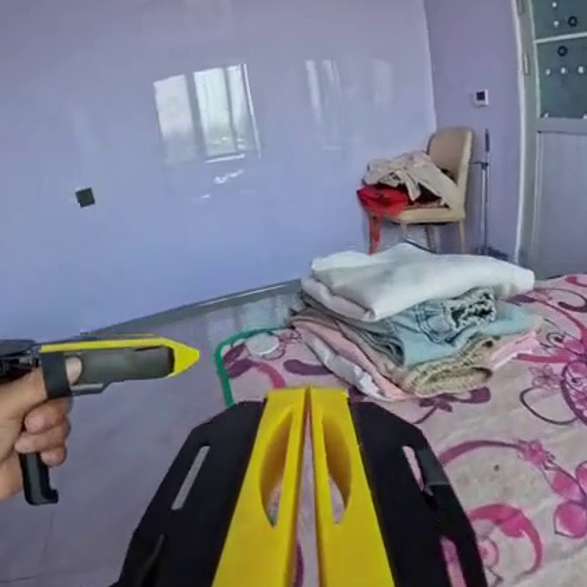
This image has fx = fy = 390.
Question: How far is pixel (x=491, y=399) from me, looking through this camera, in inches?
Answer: 18.6 inches

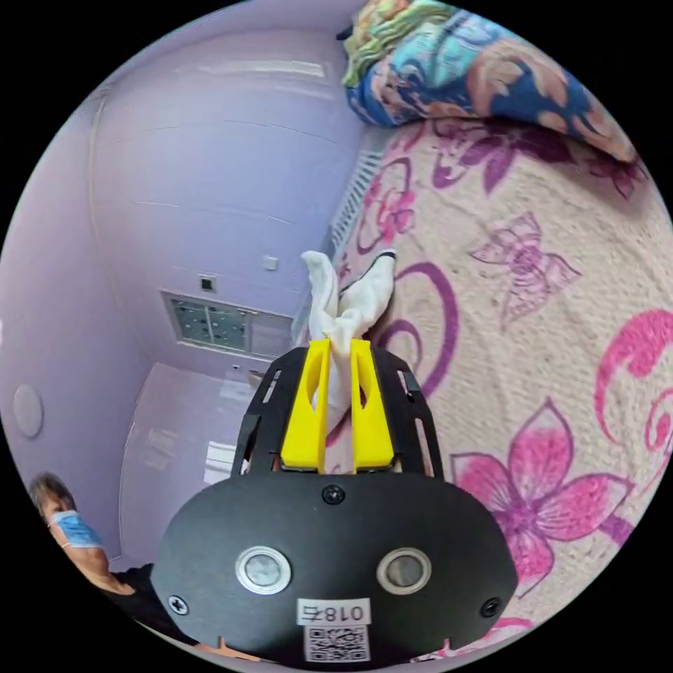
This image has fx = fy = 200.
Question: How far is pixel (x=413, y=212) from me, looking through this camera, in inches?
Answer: 9.5 inches

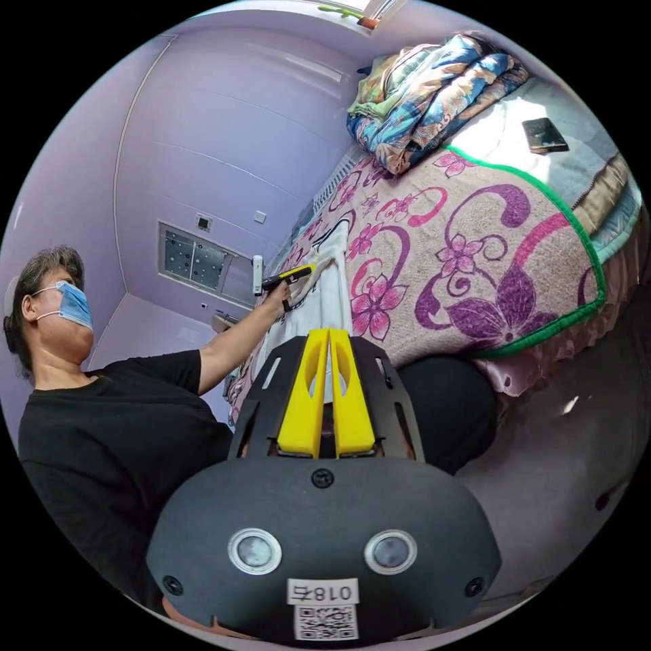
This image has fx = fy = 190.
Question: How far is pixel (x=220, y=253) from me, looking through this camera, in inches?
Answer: 69.0 inches

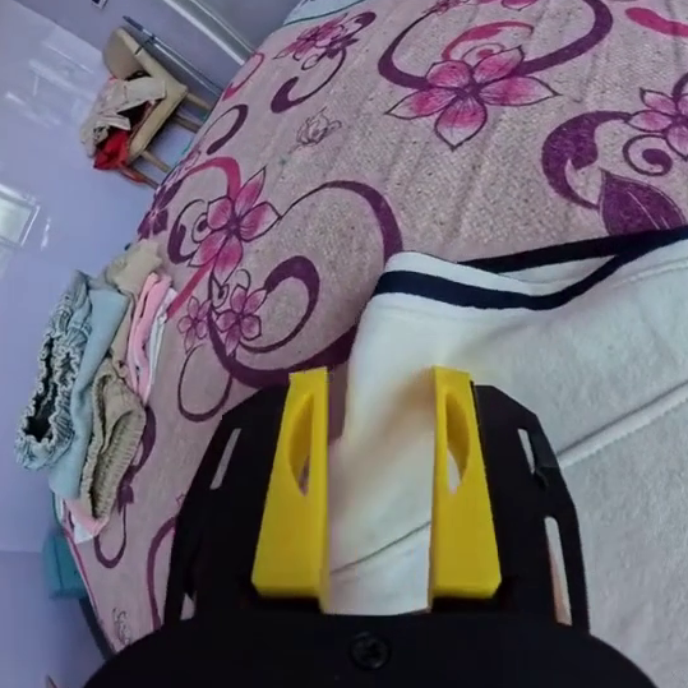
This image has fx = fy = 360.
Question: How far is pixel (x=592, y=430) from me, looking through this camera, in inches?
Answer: 5.0 inches

